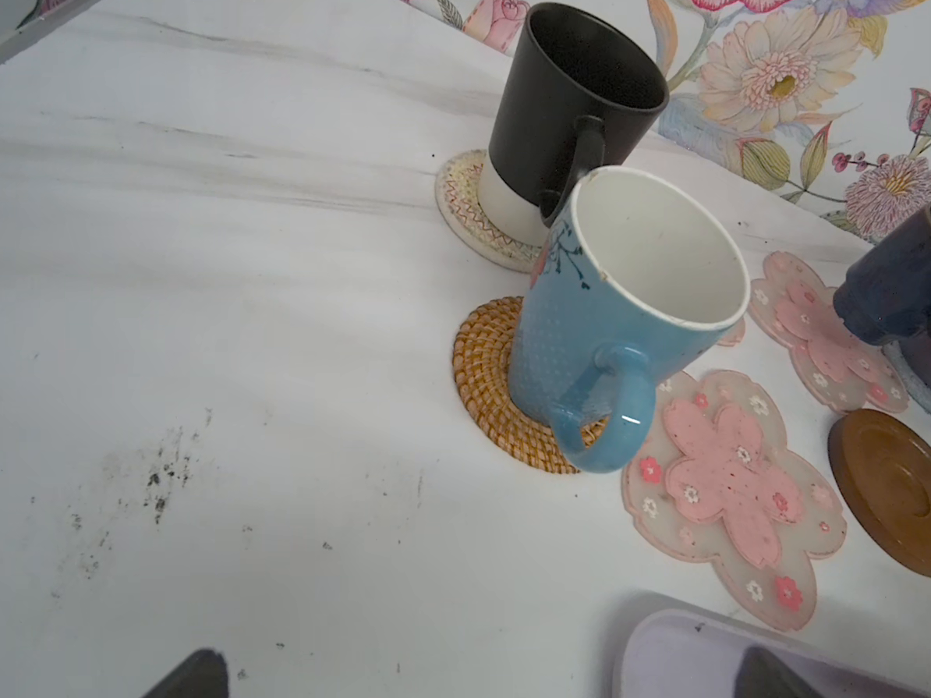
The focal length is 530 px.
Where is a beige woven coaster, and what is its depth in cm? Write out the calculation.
Pixel: (486, 331)
Endpoints: (478, 309), (529, 464)
Span in pixels = sqrt((529 - 478)^2 + (464 - 309)^2) = 163 px
True span: about 9.0 cm
Depth = focal length * true span / span in pixels = 530 * 9.0 / 163 = 29.3 cm
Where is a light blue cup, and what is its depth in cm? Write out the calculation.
Pixel: (611, 292)
Endpoints: (541, 261), (681, 368)
Span in pixels = sqrt((681 - 541)^2 + (368 - 261)^2) = 176 px
True span: about 6.8 cm
Depth = focal length * true span / span in pixels = 530 * 6.8 / 176 = 20.5 cm
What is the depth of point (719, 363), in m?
0.36
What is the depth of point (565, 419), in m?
0.24
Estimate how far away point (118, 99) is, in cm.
29.5
